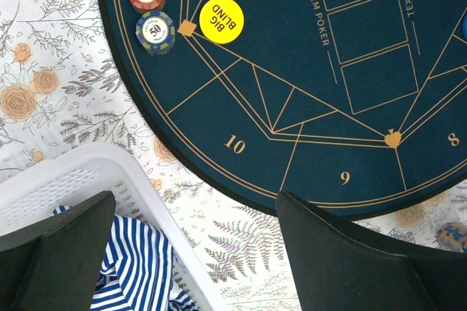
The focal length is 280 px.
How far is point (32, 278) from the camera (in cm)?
7.5
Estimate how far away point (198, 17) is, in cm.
31.6
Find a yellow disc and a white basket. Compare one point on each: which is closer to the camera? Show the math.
Yellow disc: at (221, 15), depth ≈ 31.3 cm
White basket: at (21, 205), depth ≈ 26.1 cm
Depths: 26.1 < 31.3
Closer: white basket
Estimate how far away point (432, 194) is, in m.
0.36
